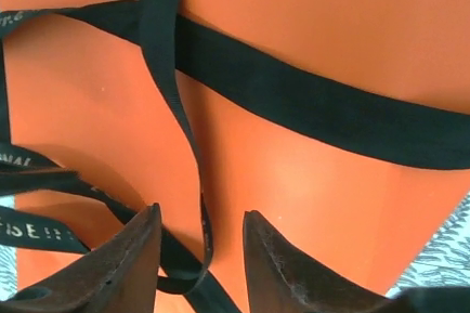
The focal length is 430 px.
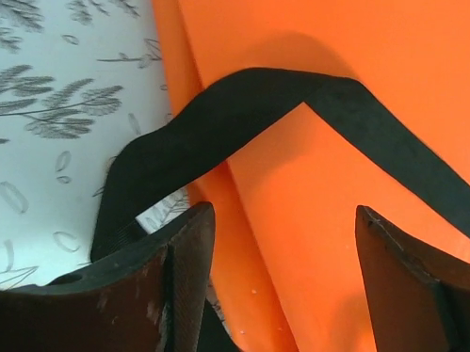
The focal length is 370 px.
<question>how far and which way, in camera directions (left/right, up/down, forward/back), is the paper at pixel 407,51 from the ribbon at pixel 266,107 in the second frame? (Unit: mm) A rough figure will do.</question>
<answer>right: 74 / up: 38 / forward: 46</answer>
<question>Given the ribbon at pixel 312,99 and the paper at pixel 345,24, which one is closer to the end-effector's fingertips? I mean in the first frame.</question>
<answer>ribbon</answer>
